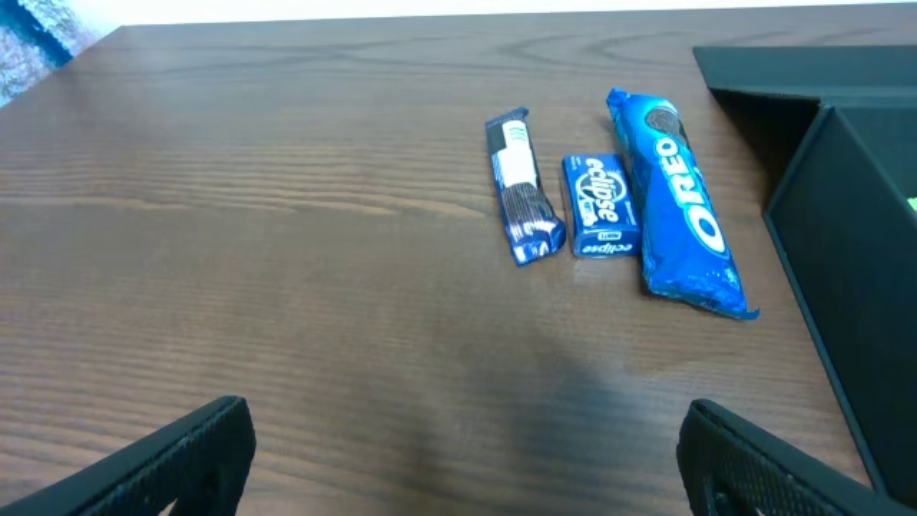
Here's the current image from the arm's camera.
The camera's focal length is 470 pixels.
is the glossy blue cookie packet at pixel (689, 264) on the right or left of the robot hand in this shot?
Options: right | left
right

Which side of the box at pixel (603, 222) are the gripper jaws on in the image, right or left?
Options: right | left
left

